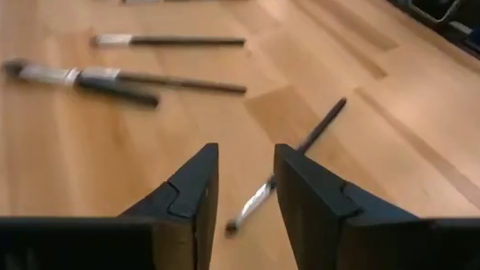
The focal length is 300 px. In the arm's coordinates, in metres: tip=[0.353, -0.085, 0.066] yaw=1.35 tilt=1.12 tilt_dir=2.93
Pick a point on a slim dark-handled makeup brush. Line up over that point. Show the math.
Slim dark-handled makeup brush: at (18, 67)
Spot straight below the gripper: (244, 239)
Offset right in the picture ≈ -0.174 m
Offset up in the picture ≈ 0.126 m
Picture right, in the arm's axes = (cos(yaw), sin(yaw)) = (cos(1.35), sin(1.35)) = (0.219, 0.976)
Picture up, in the arm's axes = (-sin(yaw), cos(yaw)) = (-0.976, 0.219)
Move = offset right * picture right + offset up * picture up = -0.174 * (0.219, 0.976) + 0.126 * (-0.976, 0.219) = (-0.161, -0.142) m
New position = tip + move = (0.353, -0.085) + (-0.161, -0.142) = (0.192, -0.227) m
Distance to move = sqrt((-0.161)^2 + (-0.142)^2) = 0.215 m
Lined up before the move (within 0.02 m)? 0.215 >= 0.02, so no
